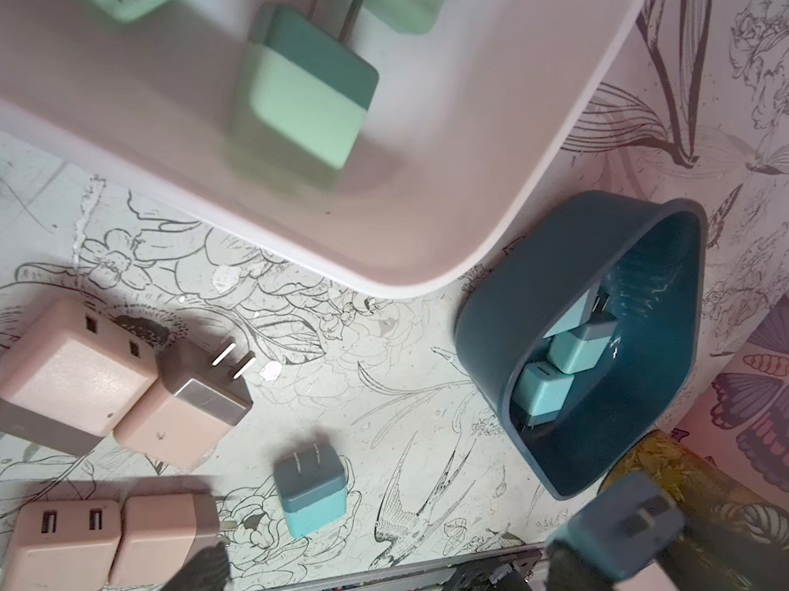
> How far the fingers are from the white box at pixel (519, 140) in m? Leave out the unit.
0.153
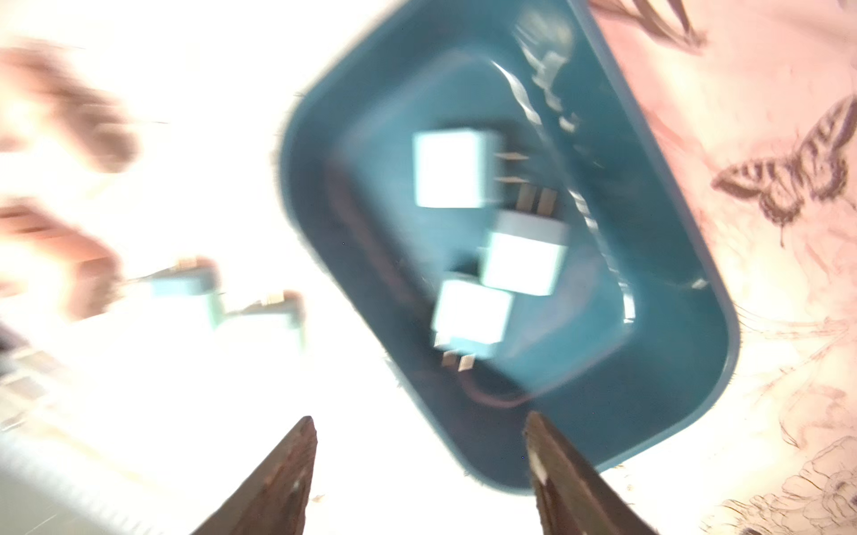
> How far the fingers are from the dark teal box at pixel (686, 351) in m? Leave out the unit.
0.181
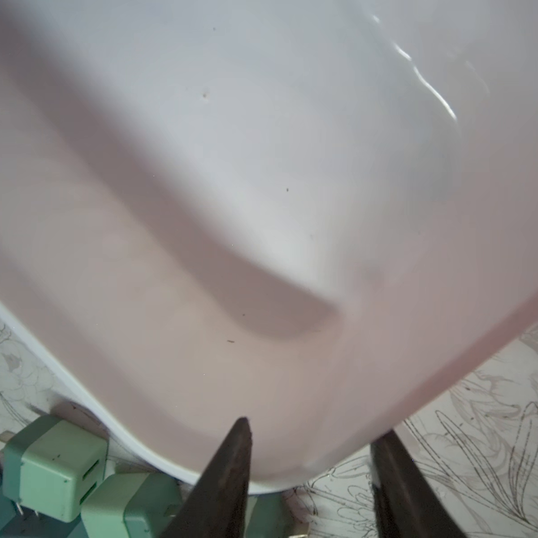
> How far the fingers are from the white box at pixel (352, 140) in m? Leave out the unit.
0.106
